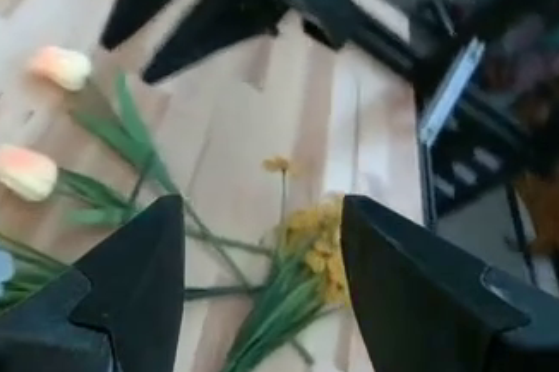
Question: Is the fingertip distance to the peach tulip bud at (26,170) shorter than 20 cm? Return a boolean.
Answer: false

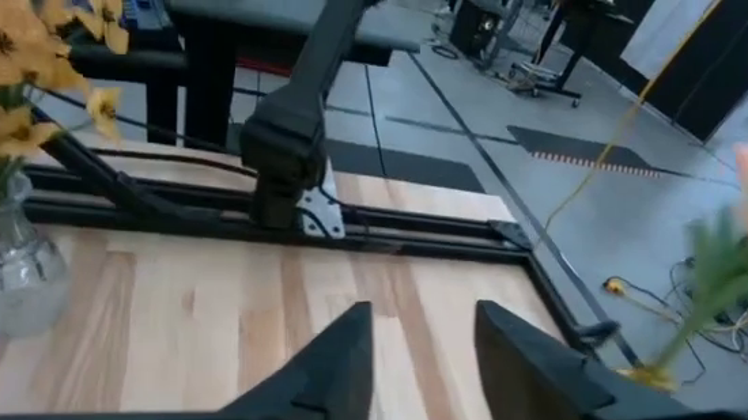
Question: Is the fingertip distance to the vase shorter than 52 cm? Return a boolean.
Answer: true

